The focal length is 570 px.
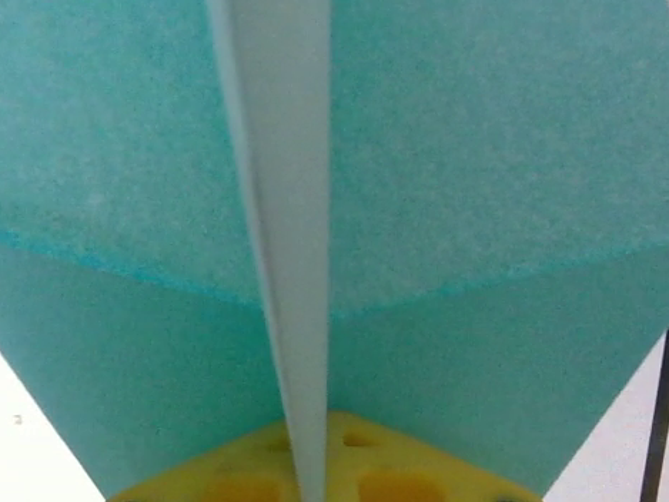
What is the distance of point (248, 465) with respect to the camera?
73 mm

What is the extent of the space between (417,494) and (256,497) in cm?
2.0

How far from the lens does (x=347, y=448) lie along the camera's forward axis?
0.256 ft

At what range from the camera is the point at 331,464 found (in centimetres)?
7.3

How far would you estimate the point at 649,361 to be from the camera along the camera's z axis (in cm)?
12.4

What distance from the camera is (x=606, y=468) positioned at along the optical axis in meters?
0.13

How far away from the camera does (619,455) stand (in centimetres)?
13.0

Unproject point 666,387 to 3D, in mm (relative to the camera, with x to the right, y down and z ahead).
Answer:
(72, 29, 126)

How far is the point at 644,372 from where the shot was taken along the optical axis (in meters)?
0.12

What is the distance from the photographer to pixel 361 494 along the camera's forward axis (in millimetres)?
70

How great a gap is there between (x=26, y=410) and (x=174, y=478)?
0.215 ft

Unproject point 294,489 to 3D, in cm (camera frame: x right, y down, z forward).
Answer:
(-0.5, 2.9, 6.8)

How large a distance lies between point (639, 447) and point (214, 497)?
0.10 metres

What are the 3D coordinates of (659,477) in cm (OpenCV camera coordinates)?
(7.3, 5.1, 13.2)

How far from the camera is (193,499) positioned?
0.07 meters
